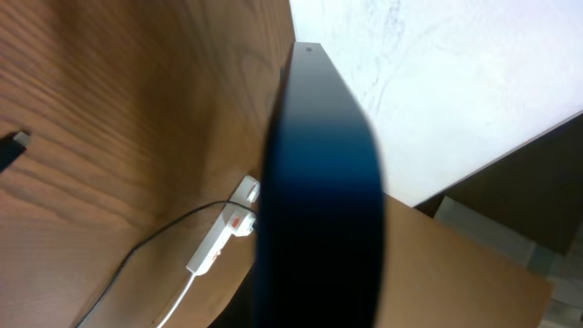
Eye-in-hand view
Compute the depth of the spot at (x=497, y=104) in camera coordinates. -> 353 mm
How much more remote from the camera is the spot at (x=393, y=208) than the spot at (x=24, y=96)? -> 739 mm
How far back from the lens is the spot at (x=20, y=128)? -> 191 mm
Does the spot at (x=54, y=148) fall at a range of less than 100 mm from the camera? -> no
Which is nearer to the camera, would you say: the spot at (x=6, y=57) or the spot at (x=219, y=289)? -> the spot at (x=6, y=57)
Work out how far the spot at (x=497, y=104) is from the spot at (x=393, y=208). -> 610 mm
